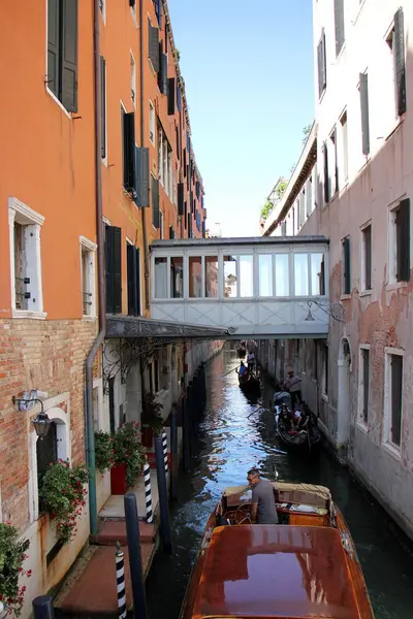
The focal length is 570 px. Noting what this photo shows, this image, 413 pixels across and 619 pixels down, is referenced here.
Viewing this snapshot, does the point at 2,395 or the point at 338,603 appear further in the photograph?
the point at 2,395

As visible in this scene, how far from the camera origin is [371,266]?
11594 millimetres

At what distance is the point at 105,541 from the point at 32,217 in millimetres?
4651

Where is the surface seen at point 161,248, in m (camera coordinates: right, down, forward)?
(-1.25, -1.71, 15.96)

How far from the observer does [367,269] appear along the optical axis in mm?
12070

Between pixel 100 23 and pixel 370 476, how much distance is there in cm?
940

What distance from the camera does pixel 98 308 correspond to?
29.6ft

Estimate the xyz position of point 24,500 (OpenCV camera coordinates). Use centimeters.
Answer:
(-182, 192, 573)

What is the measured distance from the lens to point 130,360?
1152 centimetres

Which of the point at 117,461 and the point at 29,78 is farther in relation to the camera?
the point at 117,461

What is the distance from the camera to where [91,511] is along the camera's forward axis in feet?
26.4

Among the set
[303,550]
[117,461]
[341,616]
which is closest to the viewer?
[341,616]

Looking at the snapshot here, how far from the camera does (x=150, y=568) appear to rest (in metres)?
8.01

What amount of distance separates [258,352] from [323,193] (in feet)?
91.2

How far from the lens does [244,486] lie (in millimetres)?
8461

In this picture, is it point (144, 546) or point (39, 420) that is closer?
point (39, 420)

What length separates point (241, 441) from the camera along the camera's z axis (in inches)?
682

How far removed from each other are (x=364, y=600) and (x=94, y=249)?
6.23m

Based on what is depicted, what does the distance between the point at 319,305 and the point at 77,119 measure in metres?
9.47

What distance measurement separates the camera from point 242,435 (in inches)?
713

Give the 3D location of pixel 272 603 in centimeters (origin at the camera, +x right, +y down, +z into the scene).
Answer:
(47, 211, 411)

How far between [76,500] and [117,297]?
14.2 ft

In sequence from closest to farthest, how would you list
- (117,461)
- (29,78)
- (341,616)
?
(341,616)
(29,78)
(117,461)
